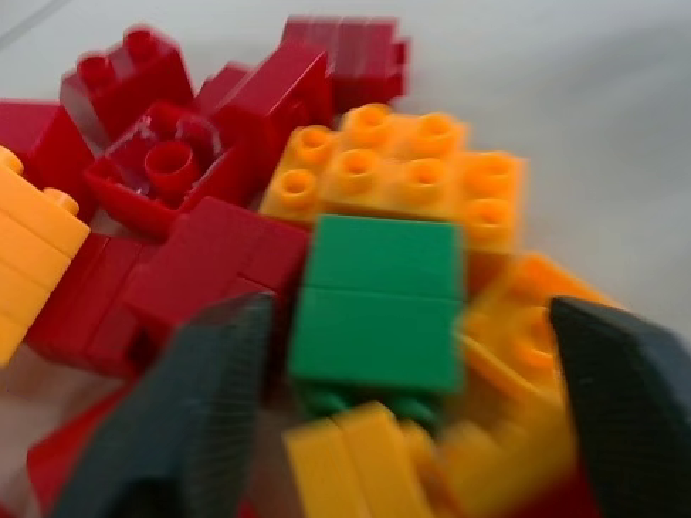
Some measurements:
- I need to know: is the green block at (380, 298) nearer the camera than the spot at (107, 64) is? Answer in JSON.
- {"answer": true}
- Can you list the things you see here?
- Toy building bricks and dark gripper fingers
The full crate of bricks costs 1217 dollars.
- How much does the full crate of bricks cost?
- 1217 dollars
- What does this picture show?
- A close-up of colourful toy building bricks on a pale surface, with two dark gripper fingers reaching in from the bottom.
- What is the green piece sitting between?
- It sits among red bricks on its left and yellow-orange bricks on its right.
